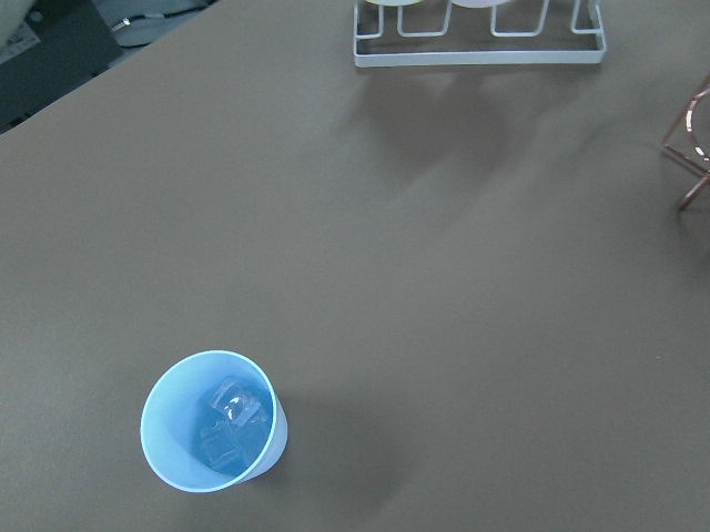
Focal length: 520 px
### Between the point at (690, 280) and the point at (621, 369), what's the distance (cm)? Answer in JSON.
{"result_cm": 9.2}

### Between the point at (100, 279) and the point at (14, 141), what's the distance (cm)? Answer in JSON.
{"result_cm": 17.8}

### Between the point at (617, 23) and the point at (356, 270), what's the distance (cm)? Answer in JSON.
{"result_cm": 34.7}

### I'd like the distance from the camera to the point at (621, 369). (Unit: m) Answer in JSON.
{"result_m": 0.370}

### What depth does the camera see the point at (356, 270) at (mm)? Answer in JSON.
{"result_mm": 412}

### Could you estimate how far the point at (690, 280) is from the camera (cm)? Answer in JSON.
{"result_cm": 39.1}

